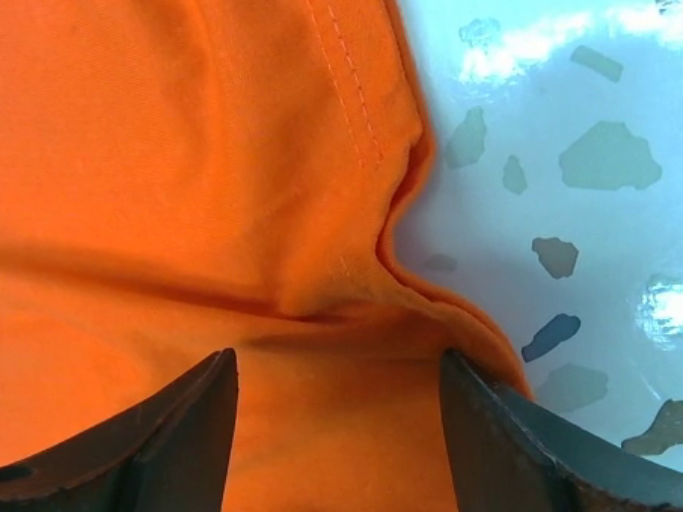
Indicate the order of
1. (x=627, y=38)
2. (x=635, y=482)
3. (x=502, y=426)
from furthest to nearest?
(x=627, y=38) > (x=502, y=426) > (x=635, y=482)

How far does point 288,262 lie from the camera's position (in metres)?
0.156

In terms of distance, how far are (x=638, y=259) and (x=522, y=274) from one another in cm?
2.5

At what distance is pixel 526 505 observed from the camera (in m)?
0.081

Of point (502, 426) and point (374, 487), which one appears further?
point (374, 487)

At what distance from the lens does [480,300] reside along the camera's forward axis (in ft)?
0.471

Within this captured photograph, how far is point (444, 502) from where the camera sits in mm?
159

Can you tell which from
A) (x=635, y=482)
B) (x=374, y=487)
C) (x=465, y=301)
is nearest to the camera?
(x=635, y=482)

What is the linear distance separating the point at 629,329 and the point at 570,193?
0.111 ft

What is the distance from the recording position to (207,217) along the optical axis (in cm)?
16.2

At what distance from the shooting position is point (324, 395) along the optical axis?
0.533 feet

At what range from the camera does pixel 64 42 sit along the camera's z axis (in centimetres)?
16.8

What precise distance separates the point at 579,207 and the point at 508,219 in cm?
1.5

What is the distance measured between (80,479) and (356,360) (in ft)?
0.310

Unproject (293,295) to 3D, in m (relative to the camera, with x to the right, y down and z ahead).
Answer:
(-0.013, 0.011, 0.156)

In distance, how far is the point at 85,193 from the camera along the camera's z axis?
7.00 inches

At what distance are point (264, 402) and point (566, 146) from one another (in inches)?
4.12

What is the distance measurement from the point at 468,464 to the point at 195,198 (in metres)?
0.099

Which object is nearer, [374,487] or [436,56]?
[436,56]

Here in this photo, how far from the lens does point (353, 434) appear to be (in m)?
0.163

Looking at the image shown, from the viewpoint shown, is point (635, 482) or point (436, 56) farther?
point (436, 56)

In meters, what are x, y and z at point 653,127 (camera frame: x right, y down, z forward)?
(0.064, -0.026, 0.122)

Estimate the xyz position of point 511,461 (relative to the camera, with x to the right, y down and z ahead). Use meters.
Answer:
(0.026, 0.031, 0.087)
